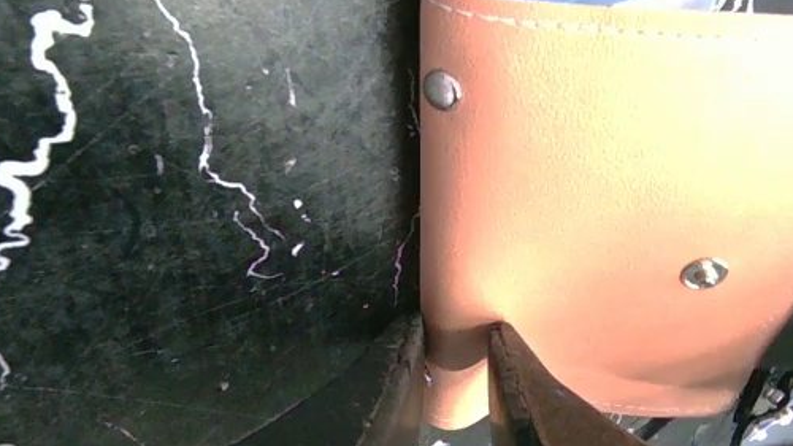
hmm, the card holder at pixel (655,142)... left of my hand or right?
Going by the photo, right.

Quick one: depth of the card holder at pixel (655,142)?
The camera is 11.3 centimeters from the card holder at pixel (655,142).

